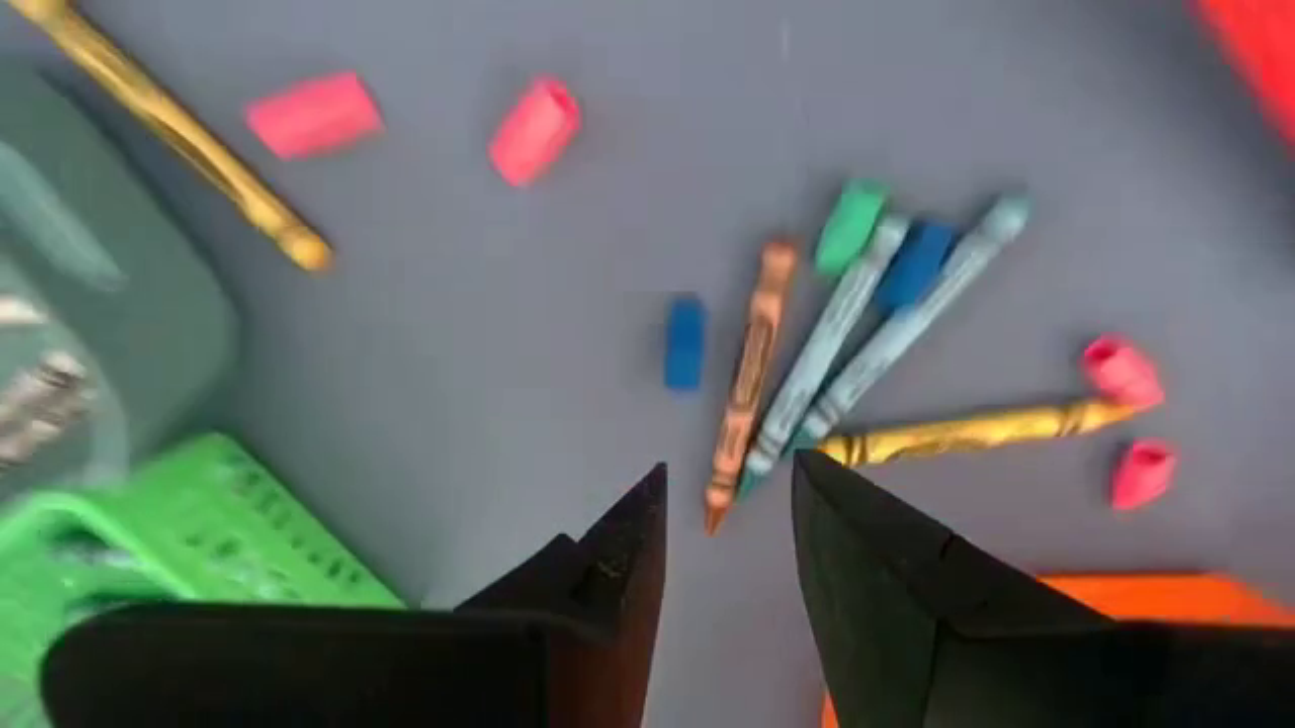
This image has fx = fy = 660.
For it to be horizontally centred in the picture, the yellow crayon @ 986,431 would have to travel to the left.
Vertical direction of the yellow crayon @ 986,431 from the pink stub @ 316,118 in the frame: down
The yellow crayon @ 986,431, compared to the brown crayon @ 780,249, appears on the right side in the image.
The yellow crayon @ 986,431 is placed, relative to the pink stub @ 316,118, to the right in this shot.
In this shot, the vertical image direction of the pink stub @ 316,118 with respect to the brown crayon @ 780,249 is up.
